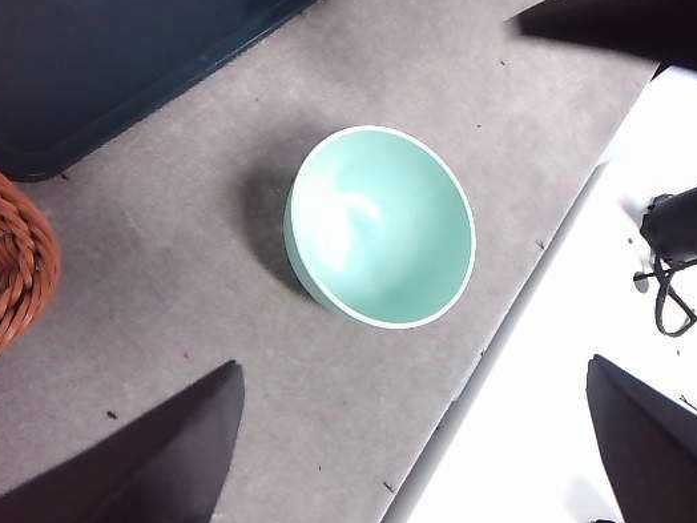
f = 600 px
**Work out how far the black tray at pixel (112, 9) is from the camera's viewpoint. Reply in plain English.**
0.343 meters from the camera.

**Work out how far the basket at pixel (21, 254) is from the camera's viewpoint. Reply in plain English.**
0.241 meters from the camera.

**Does the black tray lie on the left-hand or right-hand side of the gripper? Reply in plain English.**
That's left.

